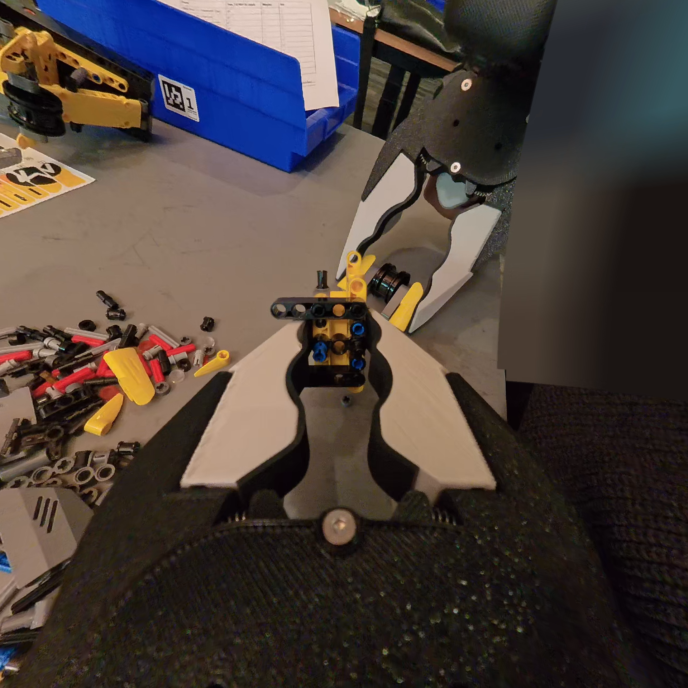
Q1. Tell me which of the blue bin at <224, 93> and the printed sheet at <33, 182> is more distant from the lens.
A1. Of the pair the blue bin at <224, 93> and the printed sheet at <33, 182>, the one farther out is the blue bin.

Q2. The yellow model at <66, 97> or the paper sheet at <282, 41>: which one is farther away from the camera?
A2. Between the yellow model at <66, 97> and the paper sheet at <282, 41>, the more distant from the lens is the paper sheet.

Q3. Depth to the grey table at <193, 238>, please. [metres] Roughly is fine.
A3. The grey table at <193, 238> sits 0.24 m from the camera.

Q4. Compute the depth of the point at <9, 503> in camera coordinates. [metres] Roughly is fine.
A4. Seen from the camera, the point at <9, 503> lies at a depth of 0.11 m.

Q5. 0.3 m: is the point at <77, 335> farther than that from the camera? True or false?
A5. False

